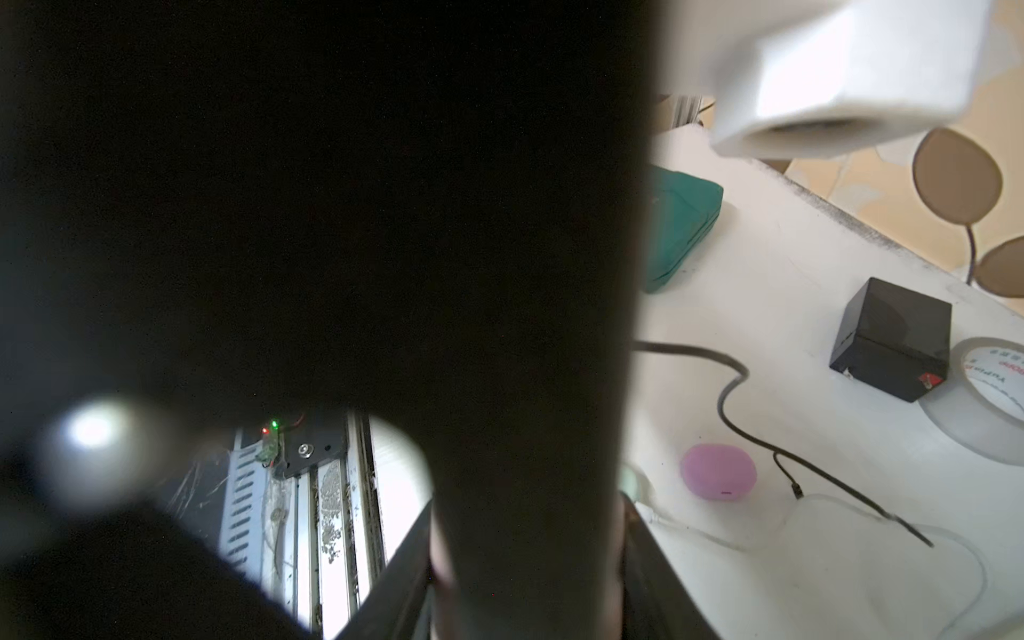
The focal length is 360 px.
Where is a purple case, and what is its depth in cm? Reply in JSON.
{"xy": [717, 470], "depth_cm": 32.5}
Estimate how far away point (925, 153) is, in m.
0.439
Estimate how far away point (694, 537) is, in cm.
29.9
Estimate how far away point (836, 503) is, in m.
0.304
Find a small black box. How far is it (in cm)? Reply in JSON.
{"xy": [891, 337], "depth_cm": 34.3}
